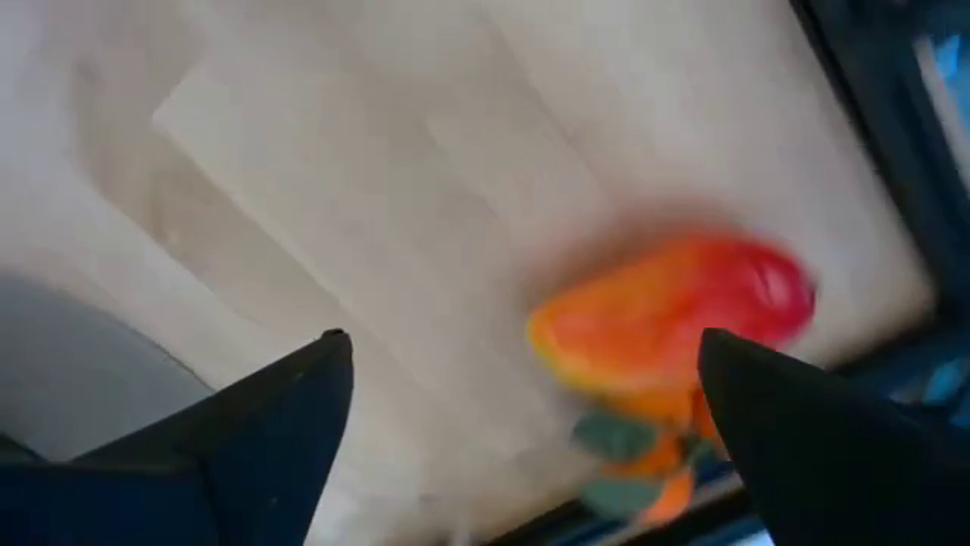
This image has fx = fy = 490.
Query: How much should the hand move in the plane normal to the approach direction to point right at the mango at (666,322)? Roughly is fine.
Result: right: 7 cm, then down: 4 cm
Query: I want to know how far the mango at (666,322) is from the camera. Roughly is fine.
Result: approximately 22 cm
